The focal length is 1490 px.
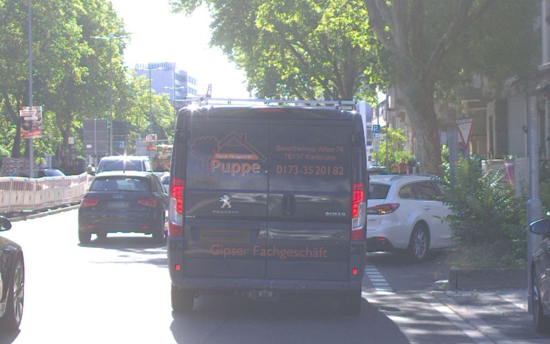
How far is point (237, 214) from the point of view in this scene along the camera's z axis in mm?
14589

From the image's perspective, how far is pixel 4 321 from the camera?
41.5 feet

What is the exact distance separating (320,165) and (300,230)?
0.67 m

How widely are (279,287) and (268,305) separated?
0.64ft

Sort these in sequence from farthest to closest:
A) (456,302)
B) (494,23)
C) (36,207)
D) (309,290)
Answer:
(36,207) > (494,23) > (456,302) > (309,290)

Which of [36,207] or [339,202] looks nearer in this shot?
[339,202]

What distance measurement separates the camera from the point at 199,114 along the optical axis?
14.8 m

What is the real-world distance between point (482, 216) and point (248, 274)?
7.06 metres

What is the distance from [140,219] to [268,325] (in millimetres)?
14211

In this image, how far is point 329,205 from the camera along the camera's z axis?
14617mm

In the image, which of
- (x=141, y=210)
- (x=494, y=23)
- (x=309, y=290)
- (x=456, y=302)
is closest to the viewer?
(x=309, y=290)

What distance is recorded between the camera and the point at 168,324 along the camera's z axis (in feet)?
47.9

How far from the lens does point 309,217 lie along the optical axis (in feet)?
48.0

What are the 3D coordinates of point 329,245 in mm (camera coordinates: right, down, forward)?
(536, 719, 14608)

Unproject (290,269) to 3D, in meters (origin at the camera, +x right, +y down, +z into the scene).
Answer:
(0.15, 0.96, 14.67)

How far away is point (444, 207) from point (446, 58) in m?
14.7

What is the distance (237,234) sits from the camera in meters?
14.5

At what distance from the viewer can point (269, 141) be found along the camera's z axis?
14.7 metres

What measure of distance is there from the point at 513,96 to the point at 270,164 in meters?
25.0

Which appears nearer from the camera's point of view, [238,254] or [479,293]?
[238,254]

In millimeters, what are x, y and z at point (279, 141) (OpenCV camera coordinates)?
(46, -295, 14668)

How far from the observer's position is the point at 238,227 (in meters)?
14.6

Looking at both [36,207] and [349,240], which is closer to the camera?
[349,240]
